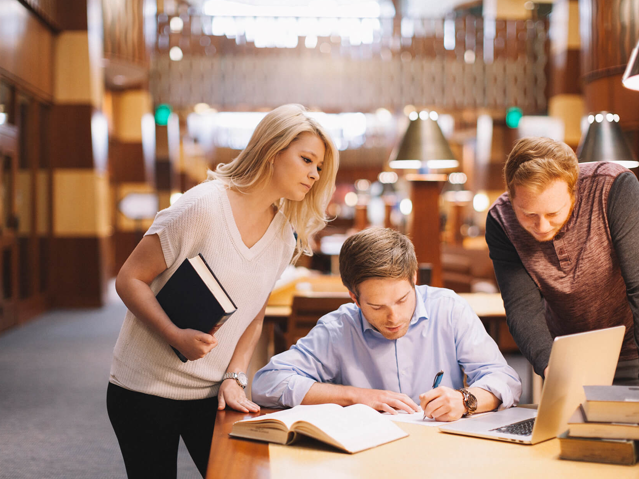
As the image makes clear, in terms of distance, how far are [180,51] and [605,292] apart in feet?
32.0

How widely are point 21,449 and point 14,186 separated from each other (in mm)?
4926

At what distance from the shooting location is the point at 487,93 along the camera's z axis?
10.7 metres

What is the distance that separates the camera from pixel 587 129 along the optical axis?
14.7ft

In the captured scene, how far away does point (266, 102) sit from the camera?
10702 mm

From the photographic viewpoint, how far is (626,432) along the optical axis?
1337 millimetres

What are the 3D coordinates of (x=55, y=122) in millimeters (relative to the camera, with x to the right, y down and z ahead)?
(-3691, -1638, 9129)

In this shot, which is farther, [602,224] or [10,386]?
[10,386]

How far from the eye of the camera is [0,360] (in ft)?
19.3

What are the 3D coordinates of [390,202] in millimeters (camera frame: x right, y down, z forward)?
(1339, -701, 12081)

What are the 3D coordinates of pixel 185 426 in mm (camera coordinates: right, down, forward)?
(-378, 526, 1824)

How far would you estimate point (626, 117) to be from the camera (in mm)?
8221

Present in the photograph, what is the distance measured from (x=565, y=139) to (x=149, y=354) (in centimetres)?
948

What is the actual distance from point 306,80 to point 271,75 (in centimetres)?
58

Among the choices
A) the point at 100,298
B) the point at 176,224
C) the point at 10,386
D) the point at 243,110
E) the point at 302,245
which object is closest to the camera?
the point at 176,224

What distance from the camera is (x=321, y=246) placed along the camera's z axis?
10.5 metres

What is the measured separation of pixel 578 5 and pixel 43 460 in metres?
9.46

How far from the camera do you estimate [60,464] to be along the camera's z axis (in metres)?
3.39

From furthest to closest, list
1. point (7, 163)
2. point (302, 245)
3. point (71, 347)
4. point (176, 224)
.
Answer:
1. point (7, 163)
2. point (71, 347)
3. point (302, 245)
4. point (176, 224)

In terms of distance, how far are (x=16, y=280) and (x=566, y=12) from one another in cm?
855

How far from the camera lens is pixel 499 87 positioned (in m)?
10.7

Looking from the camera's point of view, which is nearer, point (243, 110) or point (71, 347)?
point (71, 347)

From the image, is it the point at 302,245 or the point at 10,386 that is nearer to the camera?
the point at 302,245
